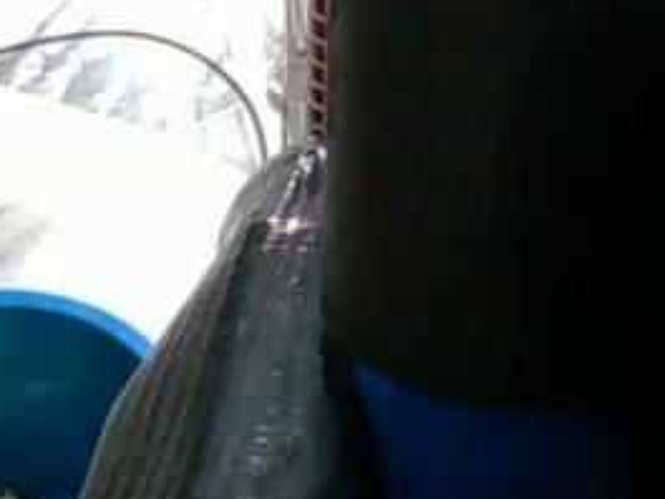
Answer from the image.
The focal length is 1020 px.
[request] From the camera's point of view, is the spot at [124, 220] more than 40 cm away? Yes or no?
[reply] Yes.
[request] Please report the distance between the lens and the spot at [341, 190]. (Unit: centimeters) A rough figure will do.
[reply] 6 cm.
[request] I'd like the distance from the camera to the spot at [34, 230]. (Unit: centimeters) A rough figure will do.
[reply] 100 cm.
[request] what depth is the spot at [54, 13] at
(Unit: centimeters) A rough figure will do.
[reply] 117 cm.
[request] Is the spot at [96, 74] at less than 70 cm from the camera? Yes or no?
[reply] No.
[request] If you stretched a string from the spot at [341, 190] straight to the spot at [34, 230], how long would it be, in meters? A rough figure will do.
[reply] 0.98 m.
